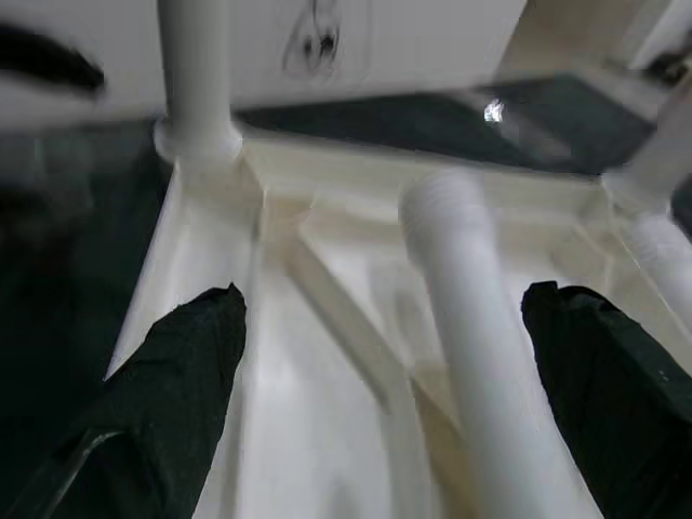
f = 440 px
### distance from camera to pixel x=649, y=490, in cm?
The camera is 6.4 cm from pixel x=649, y=490.

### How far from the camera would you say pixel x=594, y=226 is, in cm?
Roughly 32.4 cm from the viewpoint.

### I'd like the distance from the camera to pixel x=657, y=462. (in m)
0.062 m.

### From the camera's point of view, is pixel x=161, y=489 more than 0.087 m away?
No.

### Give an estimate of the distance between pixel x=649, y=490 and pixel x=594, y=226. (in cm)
They're about 30.2 cm apart.

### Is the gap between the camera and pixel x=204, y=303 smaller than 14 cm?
Yes.

